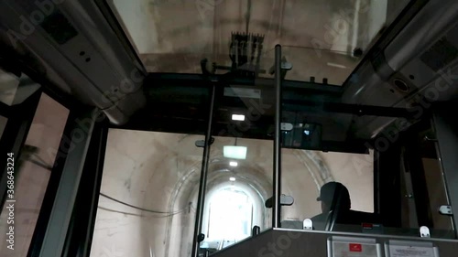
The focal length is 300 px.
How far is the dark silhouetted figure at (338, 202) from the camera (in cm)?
156.6
